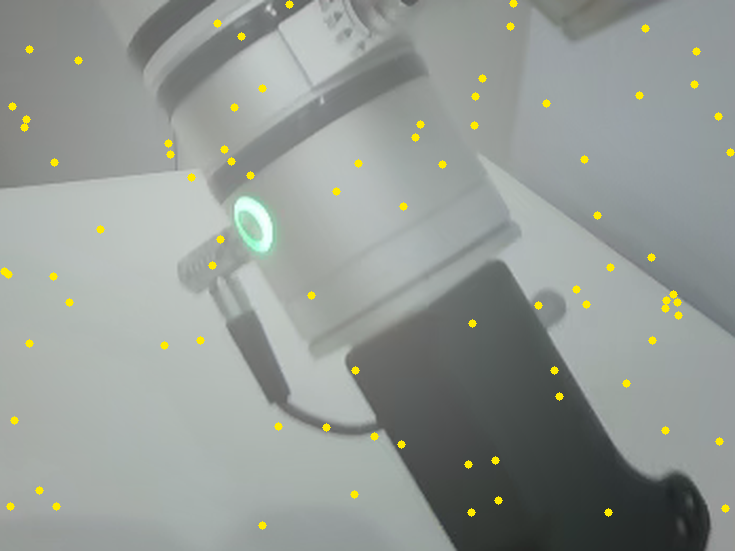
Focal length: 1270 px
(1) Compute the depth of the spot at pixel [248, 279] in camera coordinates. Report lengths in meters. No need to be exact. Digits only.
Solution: 0.66
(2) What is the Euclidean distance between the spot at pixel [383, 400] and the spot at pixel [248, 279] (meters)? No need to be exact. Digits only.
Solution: 0.37
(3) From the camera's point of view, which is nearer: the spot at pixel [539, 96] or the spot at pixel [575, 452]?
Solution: spot at pixel [575, 452]
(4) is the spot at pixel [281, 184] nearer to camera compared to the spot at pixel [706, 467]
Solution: yes
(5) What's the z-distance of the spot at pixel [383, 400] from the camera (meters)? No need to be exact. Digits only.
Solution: 0.30
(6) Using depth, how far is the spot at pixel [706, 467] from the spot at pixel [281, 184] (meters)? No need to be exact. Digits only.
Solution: 0.32
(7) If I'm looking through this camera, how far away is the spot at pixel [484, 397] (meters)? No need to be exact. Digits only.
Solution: 0.29
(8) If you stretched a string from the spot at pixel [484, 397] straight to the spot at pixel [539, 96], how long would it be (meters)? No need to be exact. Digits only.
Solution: 0.59
